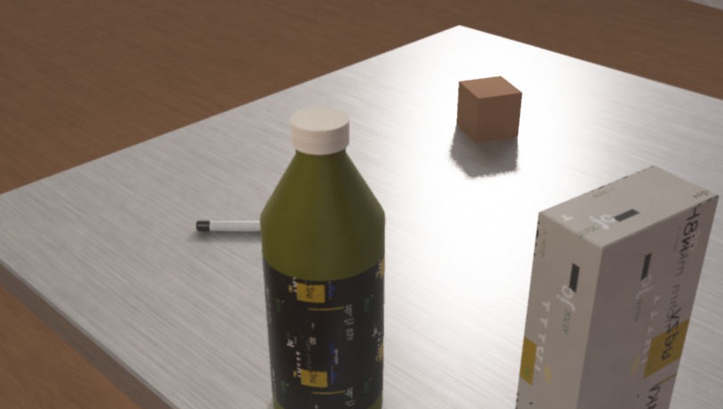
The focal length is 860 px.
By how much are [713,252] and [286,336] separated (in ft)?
1.237

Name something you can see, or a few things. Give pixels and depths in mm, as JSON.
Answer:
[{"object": "block", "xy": [489, 108], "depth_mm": 828}, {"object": "bottle", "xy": [324, 278], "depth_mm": 444}]

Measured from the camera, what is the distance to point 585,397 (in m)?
0.434

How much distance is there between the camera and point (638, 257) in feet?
1.335

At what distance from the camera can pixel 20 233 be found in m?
0.699

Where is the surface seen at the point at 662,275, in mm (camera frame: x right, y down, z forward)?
(149, 35, 427)

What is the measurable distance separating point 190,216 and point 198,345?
17.1cm

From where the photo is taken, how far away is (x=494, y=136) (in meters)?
0.846

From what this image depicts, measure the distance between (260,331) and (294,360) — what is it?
11.7 centimetres

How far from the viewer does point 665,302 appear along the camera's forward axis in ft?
1.448

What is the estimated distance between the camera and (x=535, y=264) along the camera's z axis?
0.428 m

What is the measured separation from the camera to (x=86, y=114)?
251.2 cm

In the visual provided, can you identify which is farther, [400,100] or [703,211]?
[400,100]

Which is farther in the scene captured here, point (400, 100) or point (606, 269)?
point (400, 100)

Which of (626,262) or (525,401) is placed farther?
(525,401)

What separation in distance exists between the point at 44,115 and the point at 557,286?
7.684 ft

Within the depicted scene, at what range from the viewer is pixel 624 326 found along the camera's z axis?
16.83 inches

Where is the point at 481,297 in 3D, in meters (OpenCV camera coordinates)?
(0.087, 0.067, 0.622)
